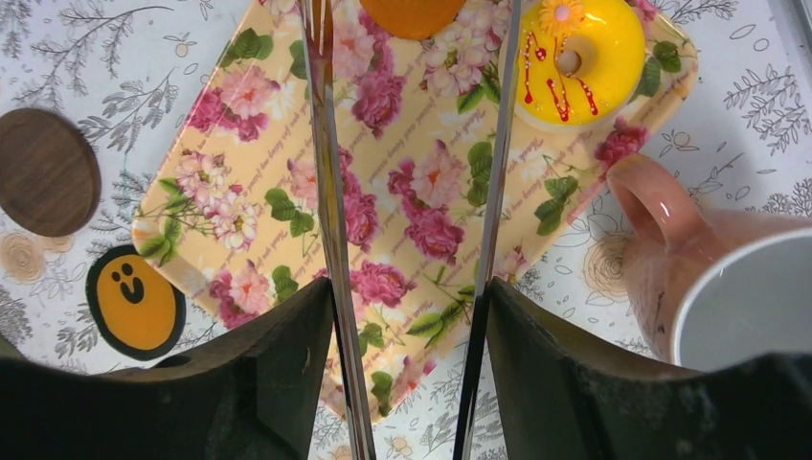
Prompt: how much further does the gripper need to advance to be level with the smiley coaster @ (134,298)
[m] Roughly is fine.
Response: Around 0.08 m

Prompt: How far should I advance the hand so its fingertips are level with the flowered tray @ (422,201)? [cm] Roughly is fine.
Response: Around 9 cm

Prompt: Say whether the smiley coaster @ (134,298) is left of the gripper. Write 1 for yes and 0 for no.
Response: 1

